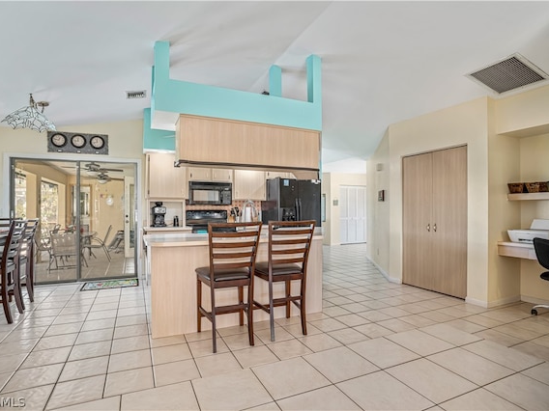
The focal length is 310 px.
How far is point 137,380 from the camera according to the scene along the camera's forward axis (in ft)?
7.06

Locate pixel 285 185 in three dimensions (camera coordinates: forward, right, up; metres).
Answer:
(5.38, 0.18, 0.34)

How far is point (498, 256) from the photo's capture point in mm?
4043

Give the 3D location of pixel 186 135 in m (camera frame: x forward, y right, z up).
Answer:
(3.35, -0.95, 0.75)

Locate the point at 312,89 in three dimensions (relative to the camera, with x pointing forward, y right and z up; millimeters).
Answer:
(3845, 461, 1420)

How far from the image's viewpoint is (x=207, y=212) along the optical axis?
5779 mm

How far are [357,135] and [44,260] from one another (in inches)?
232

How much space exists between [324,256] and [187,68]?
227 inches

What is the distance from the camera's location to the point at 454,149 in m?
4.37

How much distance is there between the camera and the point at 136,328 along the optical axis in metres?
3.10

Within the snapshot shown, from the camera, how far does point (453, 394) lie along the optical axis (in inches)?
81.2

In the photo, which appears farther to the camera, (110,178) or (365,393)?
(110,178)

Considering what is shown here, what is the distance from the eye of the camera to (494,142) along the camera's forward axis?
13.1 feet

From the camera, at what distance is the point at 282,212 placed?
530 cm

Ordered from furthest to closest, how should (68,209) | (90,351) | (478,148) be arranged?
(68,209) → (478,148) → (90,351)

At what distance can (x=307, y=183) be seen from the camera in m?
5.46

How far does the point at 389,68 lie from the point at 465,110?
1253mm

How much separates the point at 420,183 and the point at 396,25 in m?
2.53

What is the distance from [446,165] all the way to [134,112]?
4.74 m

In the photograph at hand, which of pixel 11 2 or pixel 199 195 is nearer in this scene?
pixel 11 2

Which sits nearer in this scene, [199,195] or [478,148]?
[478,148]

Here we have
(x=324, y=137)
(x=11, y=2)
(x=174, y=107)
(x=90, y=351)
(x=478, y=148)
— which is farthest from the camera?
(x=324, y=137)

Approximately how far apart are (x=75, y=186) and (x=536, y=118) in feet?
21.6
